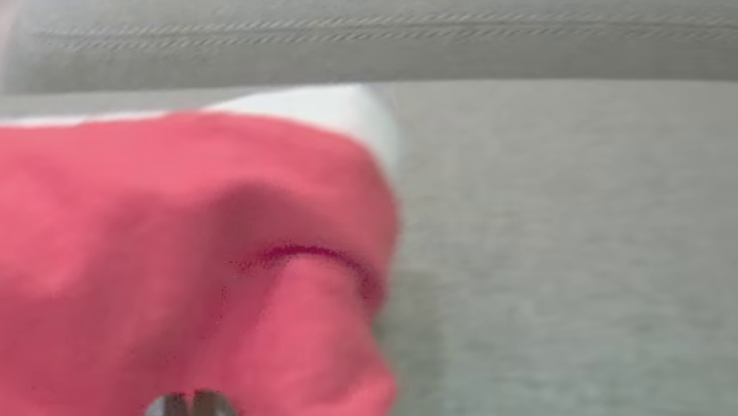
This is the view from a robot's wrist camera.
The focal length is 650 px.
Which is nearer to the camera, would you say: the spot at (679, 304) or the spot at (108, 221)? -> the spot at (108, 221)
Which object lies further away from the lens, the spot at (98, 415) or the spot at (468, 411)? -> the spot at (468, 411)
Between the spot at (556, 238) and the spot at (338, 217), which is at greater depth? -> the spot at (556, 238)
